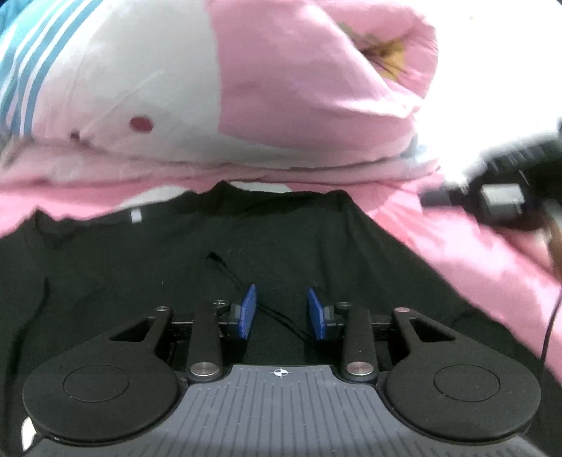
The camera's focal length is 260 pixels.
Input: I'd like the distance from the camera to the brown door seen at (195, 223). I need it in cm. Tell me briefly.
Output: I don't see a brown door.
Input: What's the 3D distance the spot at pixel (402, 28) to the bed seen at (456, 253) (cm)? Tell me briefly.
Output: Best guess: 31.2 centimetres.
Input: Estimate the camera's range to the spot at pixel (253, 5). I need it in cm. Tell me briefly.
Output: Close to 12.9 centimetres.
Input: Can you tell how far the spot at pixel (153, 238) is from the camera (cm)? Tell me briefly.
Output: It's 17.0 centimetres away.
Input: The spot at pixel (406, 73) or the black shirt seen at (218, 253): which one is farther away from the camera? Tell me briefly.
Output: The spot at pixel (406, 73) is the farther one.
